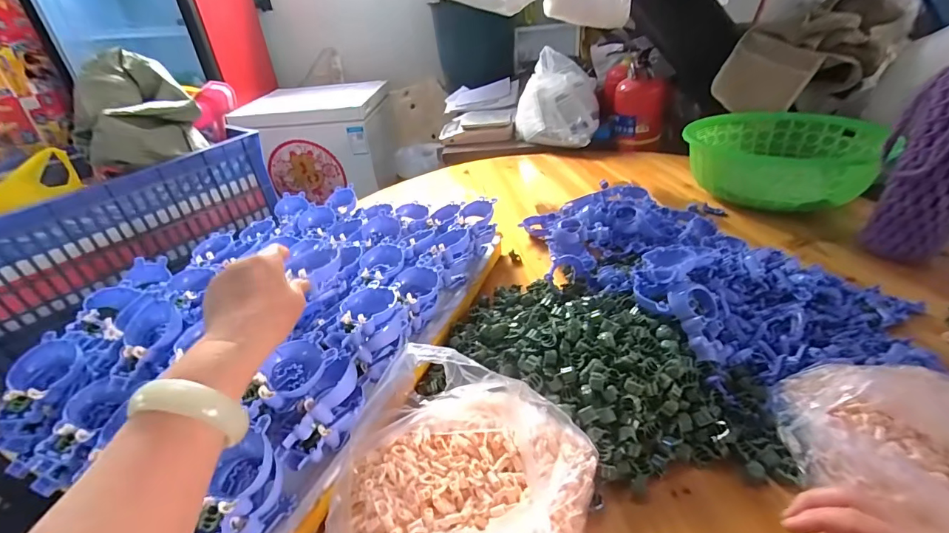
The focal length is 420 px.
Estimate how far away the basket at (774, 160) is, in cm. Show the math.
Edges: (682, 134), (890, 134)
Actual span: about 42.3 cm
Span in the image = 890 - 682 = 208 px
Depth = focal length * actual span / span in the image = 420 * 42.3 / 208 = 85.4 cm
